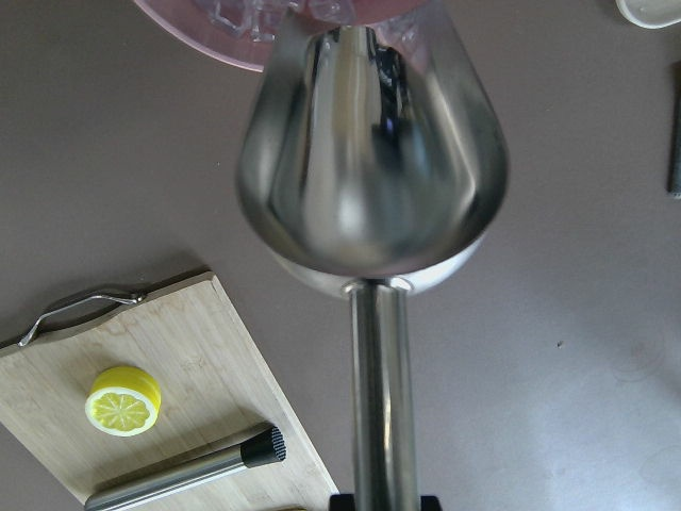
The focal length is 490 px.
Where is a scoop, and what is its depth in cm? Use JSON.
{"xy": [372, 172], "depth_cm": 13.8}
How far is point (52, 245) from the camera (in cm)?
38.6
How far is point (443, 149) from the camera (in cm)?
14.3
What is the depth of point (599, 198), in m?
0.416
